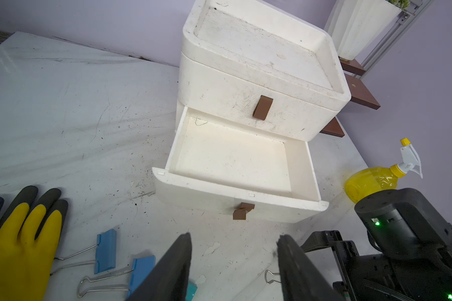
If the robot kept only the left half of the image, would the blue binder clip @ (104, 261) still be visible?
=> Yes.
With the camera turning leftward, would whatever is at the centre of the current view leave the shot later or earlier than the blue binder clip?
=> Earlier.
